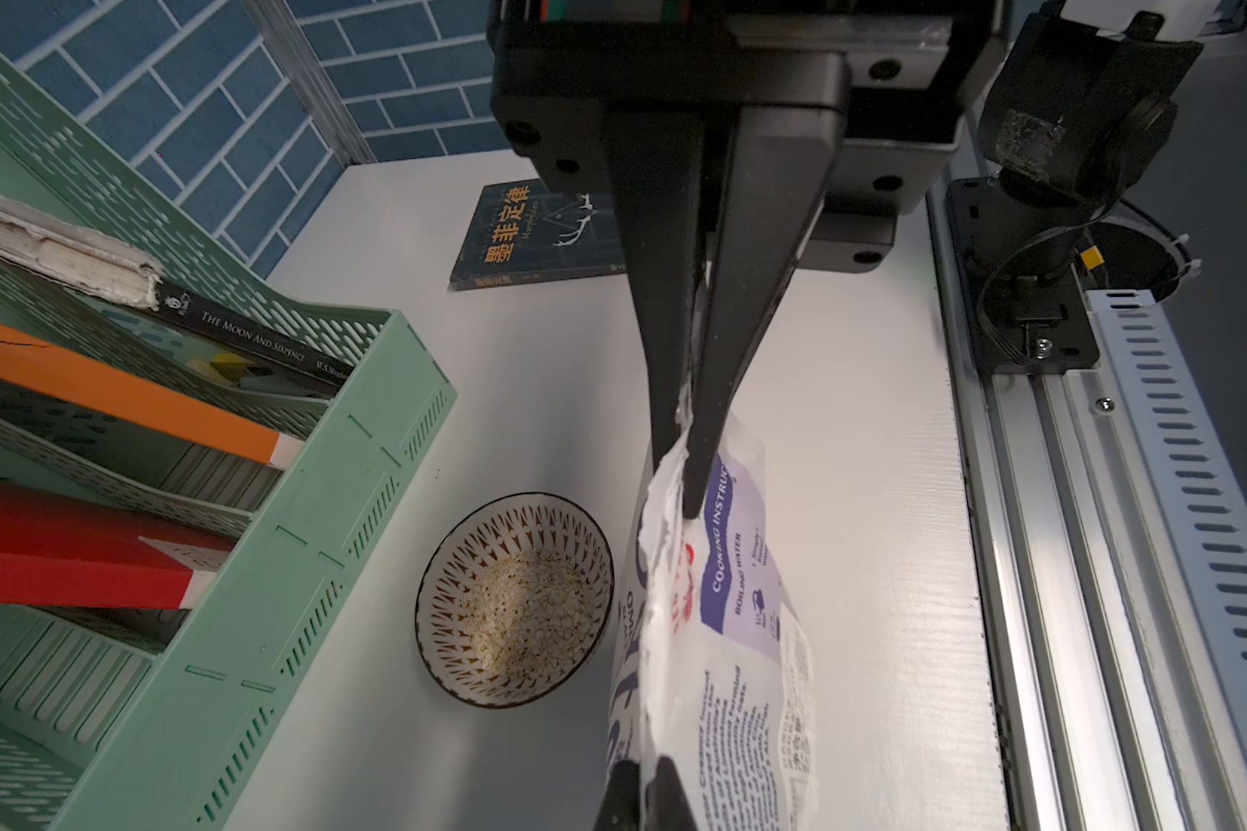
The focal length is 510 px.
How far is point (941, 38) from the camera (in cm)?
8.9
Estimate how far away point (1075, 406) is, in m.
0.325
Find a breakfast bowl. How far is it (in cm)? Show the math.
Position in the image: (442, 589)
Edge pixels: (448, 534), (580, 666)
Span in pixels = sqrt((580 - 448)**2 + (666 - 534)**2) = 187 px
Physical span ~ 10.5 cm
Depth = focal length * physical span / span in pixels = 510 * 10.5 / 187 = 28.6 cm
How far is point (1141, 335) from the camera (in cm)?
33.9
